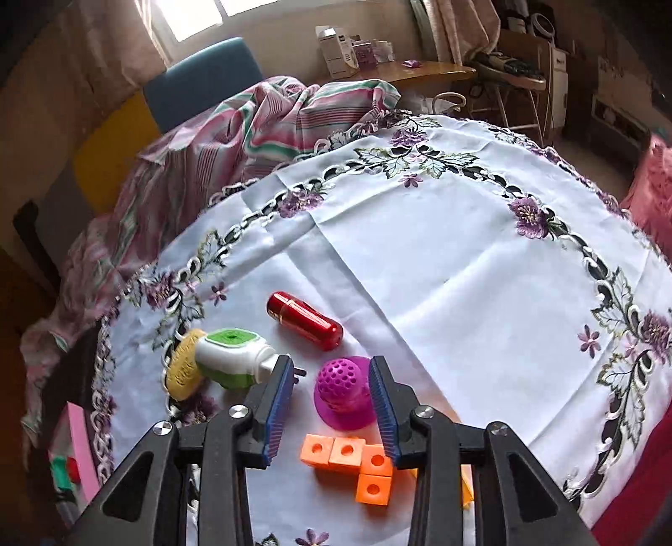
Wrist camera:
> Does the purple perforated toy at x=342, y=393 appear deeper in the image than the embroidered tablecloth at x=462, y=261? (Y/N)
N
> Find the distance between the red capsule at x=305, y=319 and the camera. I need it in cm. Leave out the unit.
19.9
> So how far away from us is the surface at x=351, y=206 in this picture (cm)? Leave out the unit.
28.5
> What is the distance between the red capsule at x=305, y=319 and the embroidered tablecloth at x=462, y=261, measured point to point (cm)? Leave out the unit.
14.6
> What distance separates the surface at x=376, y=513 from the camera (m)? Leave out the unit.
0.121
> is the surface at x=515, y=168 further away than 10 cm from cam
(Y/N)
Y
